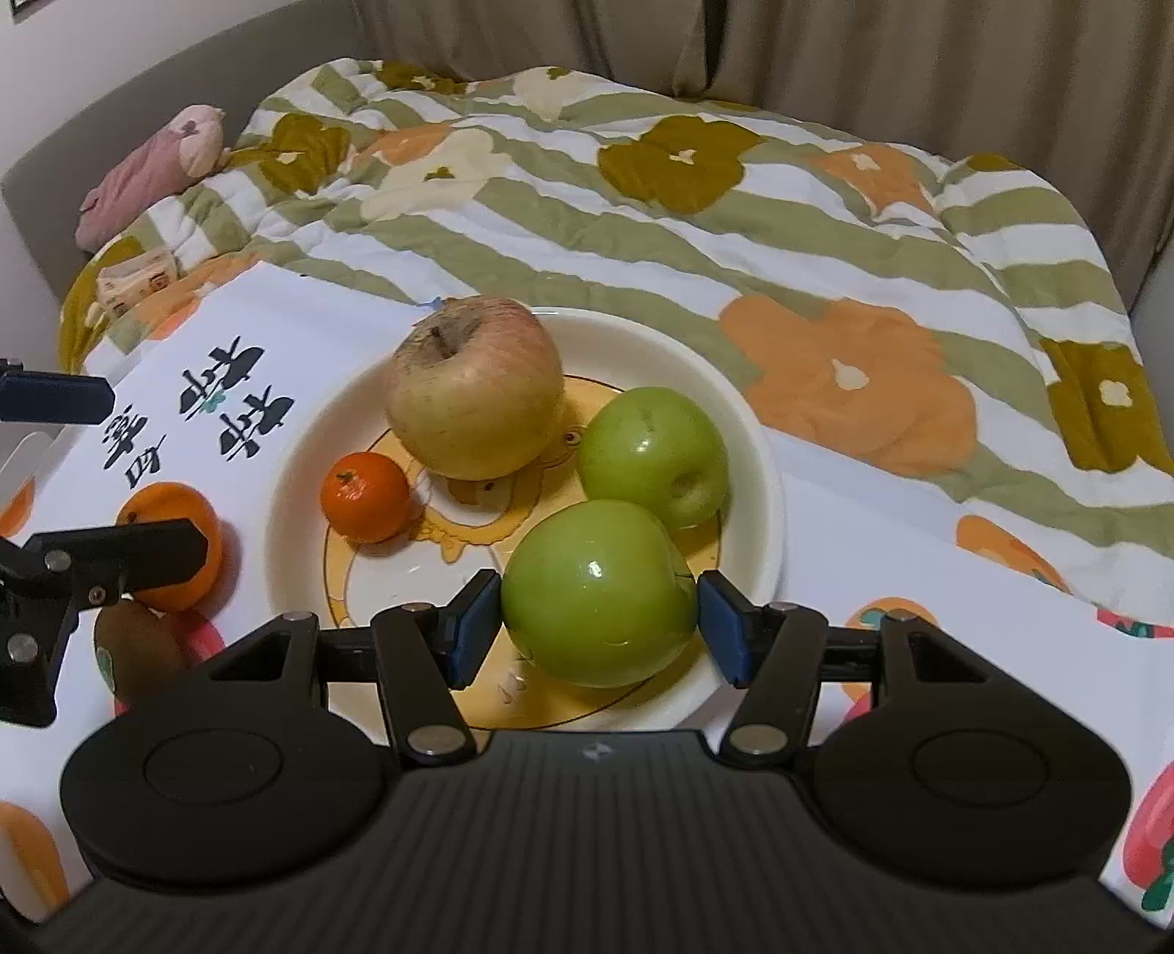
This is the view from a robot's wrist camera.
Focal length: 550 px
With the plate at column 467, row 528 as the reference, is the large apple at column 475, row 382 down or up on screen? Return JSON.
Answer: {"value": "up"}
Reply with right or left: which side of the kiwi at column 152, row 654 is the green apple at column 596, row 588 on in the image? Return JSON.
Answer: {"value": "right"}
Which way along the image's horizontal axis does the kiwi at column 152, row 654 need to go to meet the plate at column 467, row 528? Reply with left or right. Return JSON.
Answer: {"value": "right"}
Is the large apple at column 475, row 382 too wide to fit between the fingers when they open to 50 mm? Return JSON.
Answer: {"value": true}
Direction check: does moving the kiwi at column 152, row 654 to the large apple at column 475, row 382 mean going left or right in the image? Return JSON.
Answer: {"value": "right"}
